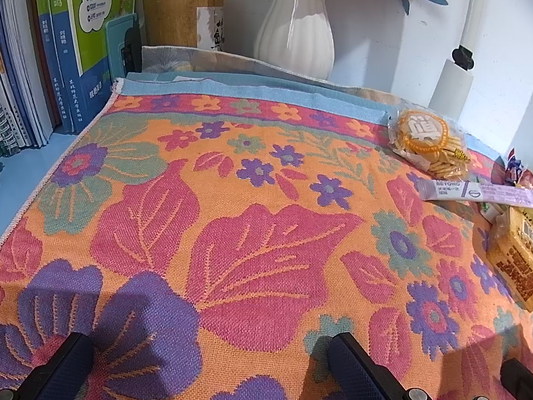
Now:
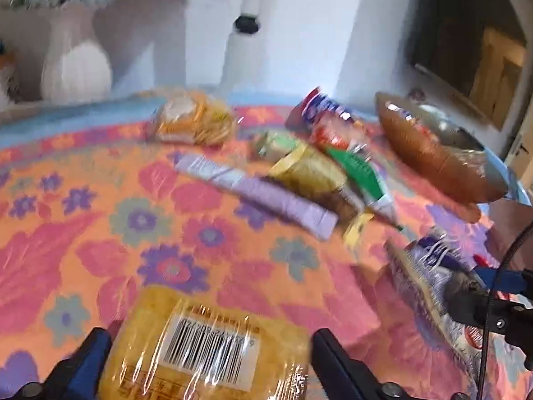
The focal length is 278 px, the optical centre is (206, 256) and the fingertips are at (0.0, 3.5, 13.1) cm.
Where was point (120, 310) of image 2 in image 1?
[390, 353]
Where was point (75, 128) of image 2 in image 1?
[299, 103]
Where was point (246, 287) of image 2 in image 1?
[480, 354]
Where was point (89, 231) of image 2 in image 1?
[353, 237]
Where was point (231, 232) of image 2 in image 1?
[471, 289]
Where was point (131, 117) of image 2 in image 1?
[359, 114]
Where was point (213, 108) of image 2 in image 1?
[455, 143]
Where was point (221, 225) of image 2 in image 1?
[464, 278]
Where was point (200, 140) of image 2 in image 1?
[433, 169]
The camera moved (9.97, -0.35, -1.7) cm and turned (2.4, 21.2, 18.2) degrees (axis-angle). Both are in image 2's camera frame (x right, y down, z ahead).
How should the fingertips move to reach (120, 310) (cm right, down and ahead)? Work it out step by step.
In image 1: (390, 353)
Lens distortion: too large to triangulate
Depth by eye: about 14.3 cm
Right of the camera: about -4.7 cm
Down from the camera: about 3.0 cm
From the fingertips = (right, down, depth) - fingertips = (-4.7, 3.0, 14.3) - (0.0, 3.5, 13.1) = (-4.7, -0.5, 1.2) cm
Between the fingers? maybe
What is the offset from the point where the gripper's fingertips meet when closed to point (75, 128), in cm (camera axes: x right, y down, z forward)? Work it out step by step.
In image 1: (299, 103)
Lens distortion: too large to triangulate
Depth by eye: about 26.4 cm
Right of the camera: about -14.8 cm
Down from the camera: about -14.4 cm
From the fingertips = (right, down, depth) - fingertips = (-14.8, -14.4, 26.4) - (0.0, 3.5, 13.1) = (-14.8, -17.9, 13.3) cm
Between the fingers? no
